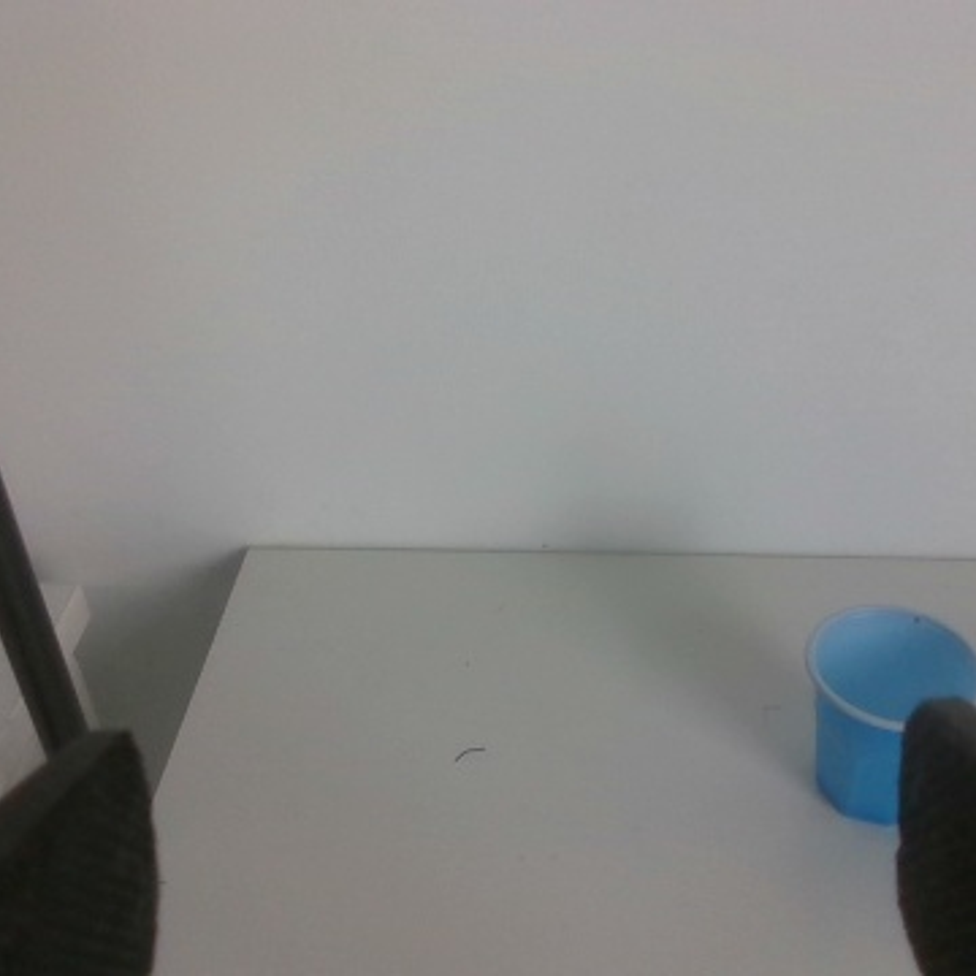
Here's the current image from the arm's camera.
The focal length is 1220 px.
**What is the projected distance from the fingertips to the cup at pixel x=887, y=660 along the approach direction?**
36.2 centimetres

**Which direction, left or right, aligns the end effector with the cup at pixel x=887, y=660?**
right

